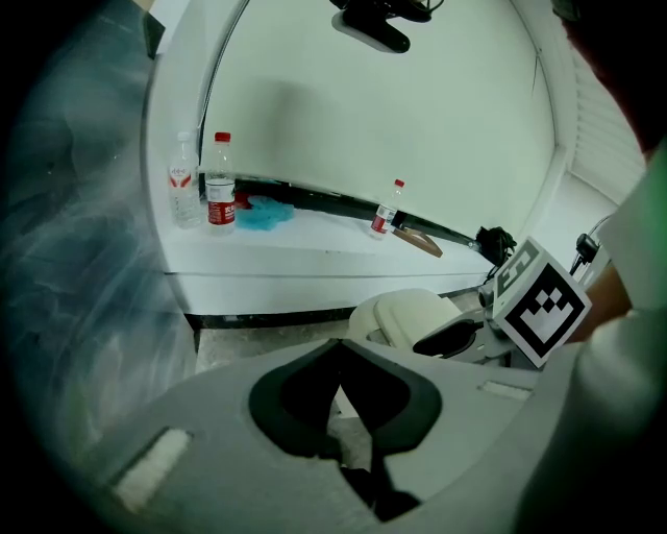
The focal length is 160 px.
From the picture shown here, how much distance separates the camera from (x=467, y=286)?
1094mm

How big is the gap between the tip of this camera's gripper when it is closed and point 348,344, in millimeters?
14

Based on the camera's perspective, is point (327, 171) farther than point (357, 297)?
No

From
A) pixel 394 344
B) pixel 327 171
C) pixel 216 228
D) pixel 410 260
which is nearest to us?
pixel 394 344

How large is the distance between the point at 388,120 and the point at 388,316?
616 millimetres

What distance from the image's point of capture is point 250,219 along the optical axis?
40.7cm

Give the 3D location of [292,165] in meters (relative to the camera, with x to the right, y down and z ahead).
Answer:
(-0.133, -0.312, 0.443)

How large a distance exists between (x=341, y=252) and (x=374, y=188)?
324mm

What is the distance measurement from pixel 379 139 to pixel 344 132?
5.26 inches

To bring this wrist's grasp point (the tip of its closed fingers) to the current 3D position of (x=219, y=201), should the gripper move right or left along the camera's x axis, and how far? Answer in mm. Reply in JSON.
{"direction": "left", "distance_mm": 253}

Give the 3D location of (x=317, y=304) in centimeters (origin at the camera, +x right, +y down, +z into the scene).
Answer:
(-6.3, 15.2, 57.2)

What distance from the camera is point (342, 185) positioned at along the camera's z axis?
0.533 m

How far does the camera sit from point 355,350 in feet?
0.289

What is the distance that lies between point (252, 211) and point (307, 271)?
0.809 feet

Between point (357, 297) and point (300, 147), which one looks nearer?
point (300, 147)

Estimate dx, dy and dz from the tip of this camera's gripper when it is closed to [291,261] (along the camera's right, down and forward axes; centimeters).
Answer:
(-12.3, -5.9, 30.3)

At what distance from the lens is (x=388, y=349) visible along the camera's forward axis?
0.286ft

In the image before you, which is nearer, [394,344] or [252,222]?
[394,344]

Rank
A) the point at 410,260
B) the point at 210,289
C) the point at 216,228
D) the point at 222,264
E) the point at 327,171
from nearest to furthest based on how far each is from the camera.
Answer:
1. the point at 216,228
2. the point at 222,264
3. the point at 210,289
4. the point at 327,171
5. the point at 410,260

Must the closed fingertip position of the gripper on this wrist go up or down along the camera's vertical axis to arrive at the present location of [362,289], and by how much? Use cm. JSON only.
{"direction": "down", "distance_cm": 4.7}

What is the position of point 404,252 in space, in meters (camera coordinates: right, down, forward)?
(0.275, -0.041, 0.580)

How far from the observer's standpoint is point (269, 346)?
1.733 ft

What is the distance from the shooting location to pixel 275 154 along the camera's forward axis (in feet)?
1.337

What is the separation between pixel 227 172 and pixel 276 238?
19.6 cm

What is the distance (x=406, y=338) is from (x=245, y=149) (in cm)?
61.0

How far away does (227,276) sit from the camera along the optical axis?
1.251 feet

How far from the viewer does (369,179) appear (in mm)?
545
